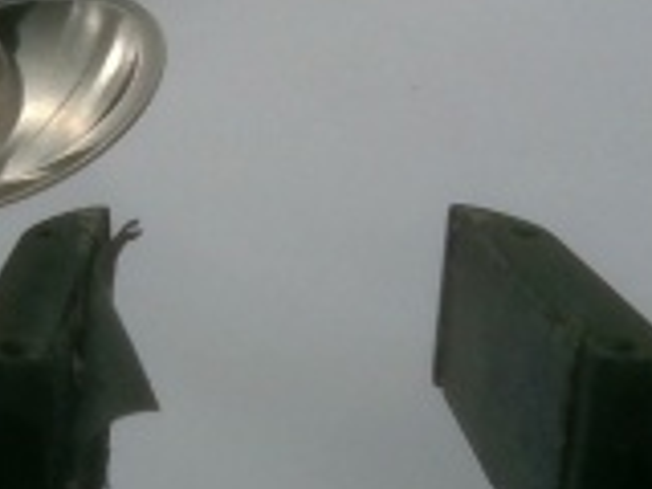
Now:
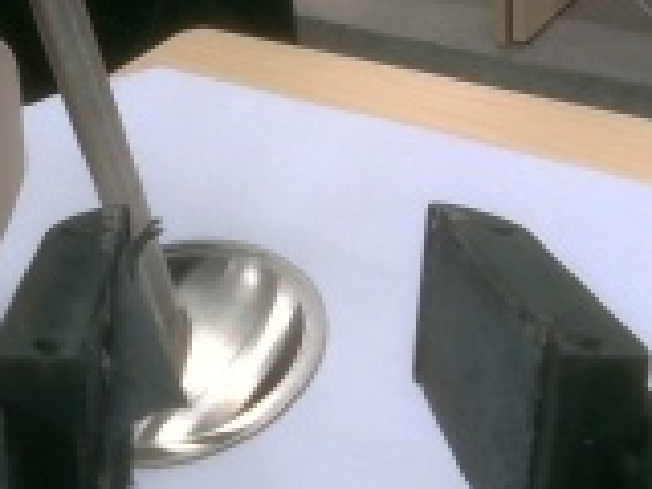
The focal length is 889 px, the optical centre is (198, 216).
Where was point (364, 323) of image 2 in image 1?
[209, 38]
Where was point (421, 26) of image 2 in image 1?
out of view
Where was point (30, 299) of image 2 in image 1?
on the gripper
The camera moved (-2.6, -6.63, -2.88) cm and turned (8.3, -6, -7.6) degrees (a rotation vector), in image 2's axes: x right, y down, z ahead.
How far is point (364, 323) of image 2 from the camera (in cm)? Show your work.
Match in image 1: (209, 38)
Lens distortion: small
With the camera's turn undone = (209, 38) rotated by (-8.3, 6, 7.6) degrees = (316, 177)
Shift in y = 177 - 323 = -146 px
Pixels from centre = 177 - 216 = -39 px
Depth = (focal length · move down - pixels from centre · move ahead) / shift = (889 · (-6.63) - (-39) · (-2.88)) / (-146) = (-5894.07 - 112.32) / (-146) = -6006.39 / (-146) = 41.1 cm
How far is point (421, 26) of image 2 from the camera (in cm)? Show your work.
Match in image 1: out of view, so can't triangulate
Depth by eye ≈ 210.1 cm
